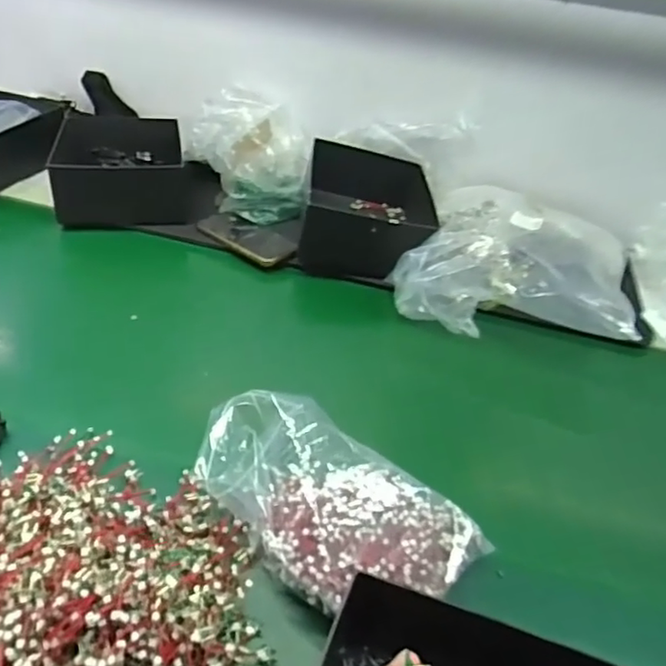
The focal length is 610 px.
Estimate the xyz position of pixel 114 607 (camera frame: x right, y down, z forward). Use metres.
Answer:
(-0.145, 0.182, 0.406)

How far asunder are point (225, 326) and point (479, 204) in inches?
16.60

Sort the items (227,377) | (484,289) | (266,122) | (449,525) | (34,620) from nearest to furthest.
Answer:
(34,620), (449,525), (484,289), (227,377), (266,122)

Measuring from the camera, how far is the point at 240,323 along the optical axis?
871 millimetres

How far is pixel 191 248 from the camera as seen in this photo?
35.03 inches

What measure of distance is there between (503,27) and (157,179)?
2.382 ft

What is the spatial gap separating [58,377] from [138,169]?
1.144 feet

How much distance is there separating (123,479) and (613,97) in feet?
3.759

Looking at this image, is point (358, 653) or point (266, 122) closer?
point (358, 653)

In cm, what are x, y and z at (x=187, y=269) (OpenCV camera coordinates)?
(-21.4, -9.3, 89.9)

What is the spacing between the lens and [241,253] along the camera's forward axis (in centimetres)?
85.1

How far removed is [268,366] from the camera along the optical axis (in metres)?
0.857

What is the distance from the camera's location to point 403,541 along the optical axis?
0.462 metres

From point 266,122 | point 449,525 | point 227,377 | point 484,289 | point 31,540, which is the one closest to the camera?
point 31,540

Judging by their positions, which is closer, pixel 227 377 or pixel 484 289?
pixel 484 289

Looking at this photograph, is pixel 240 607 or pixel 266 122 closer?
pixel 240 607

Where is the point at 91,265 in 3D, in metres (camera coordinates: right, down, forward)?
(-0.366, -0.102, 0.926)

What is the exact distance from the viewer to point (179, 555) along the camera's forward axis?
0.454m

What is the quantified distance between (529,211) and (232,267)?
43.7cm

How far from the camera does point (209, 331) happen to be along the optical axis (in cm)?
89.6

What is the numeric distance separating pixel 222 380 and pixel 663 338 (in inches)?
25.33

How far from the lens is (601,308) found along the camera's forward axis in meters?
0.689

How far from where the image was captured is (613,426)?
82.2 centimetres
